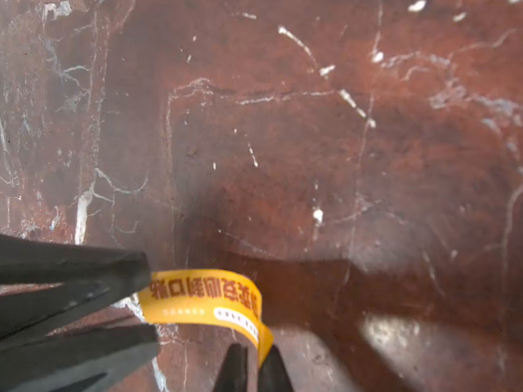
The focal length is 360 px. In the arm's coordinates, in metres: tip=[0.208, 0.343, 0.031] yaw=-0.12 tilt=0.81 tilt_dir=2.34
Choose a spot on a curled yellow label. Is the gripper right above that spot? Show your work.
Curled yellow label: at (198, 296)
Where the gripper would land: (297, 328)
Offset right in the picture ≈ -0.034 m
Offset up in the picture ≈ 0.005 m
Picture right, in the arm's axes = (cos(yaw), sin(yaw)) = (cos(-0.12), sin(-0.12)) = (0.993, -0.120)
Picture up, in the arm's axes = (-sin(yaw), cos(yaw)) = (0.120, 0.993)
Move = offset right × picture right + offset up × picture up = -0.034 × (0.993, -0.120) + 0.005 × (0.120, 0.993) = (-0.033, 0.009) m
New position = tip + move = (0.208, 0.343) + (-0.033, 0.009) = (0.175, 0.352) m
Length of the move = √((-0.033)² + 0.009²) = 0.034 m
Lined up (within 0.02 m)? 0.034 ≥ 0.02, so no
